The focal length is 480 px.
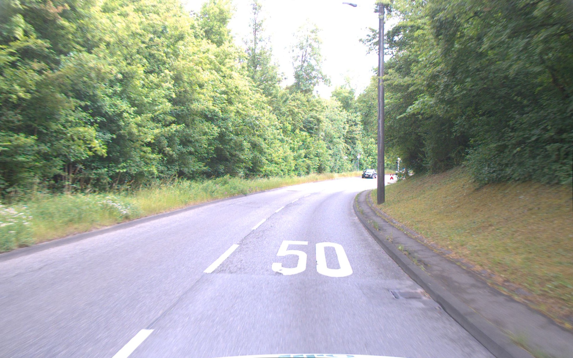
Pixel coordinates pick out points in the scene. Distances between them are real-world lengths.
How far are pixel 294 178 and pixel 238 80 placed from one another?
18676mm

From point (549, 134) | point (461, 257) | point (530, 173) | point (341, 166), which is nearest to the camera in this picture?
point (461, 257)

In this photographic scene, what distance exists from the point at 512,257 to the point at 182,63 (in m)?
15.5

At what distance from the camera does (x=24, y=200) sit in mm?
11905

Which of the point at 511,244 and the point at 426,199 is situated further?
the point at 426,199

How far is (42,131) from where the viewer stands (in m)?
12.9

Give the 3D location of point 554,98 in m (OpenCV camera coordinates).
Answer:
(6.89, -1.95, 12.63)

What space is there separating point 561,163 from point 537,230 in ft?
10.4

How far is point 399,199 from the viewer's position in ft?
72.1

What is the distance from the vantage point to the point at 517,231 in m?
9.16

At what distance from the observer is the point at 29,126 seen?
12483 mm

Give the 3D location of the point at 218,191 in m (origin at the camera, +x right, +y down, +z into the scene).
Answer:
(-3.61, 0.71, 23.85)

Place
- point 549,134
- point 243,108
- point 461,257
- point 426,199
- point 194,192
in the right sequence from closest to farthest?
point 461,257
point 549,134
point 426,199
point 194,192
point 243,108

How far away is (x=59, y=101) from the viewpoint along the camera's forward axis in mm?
11786

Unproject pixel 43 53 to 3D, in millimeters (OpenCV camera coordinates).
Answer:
(-5879, -2758, 11416)

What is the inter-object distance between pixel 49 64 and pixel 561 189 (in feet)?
44.9

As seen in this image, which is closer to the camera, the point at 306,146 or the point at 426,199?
the point at 426,199

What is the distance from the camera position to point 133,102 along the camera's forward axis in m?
17.2

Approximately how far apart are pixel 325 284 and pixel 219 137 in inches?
902

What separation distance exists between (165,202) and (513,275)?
1311 cm

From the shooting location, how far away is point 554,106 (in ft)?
38.5

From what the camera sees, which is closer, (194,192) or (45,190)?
(45,190)

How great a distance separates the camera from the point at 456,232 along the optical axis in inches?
428
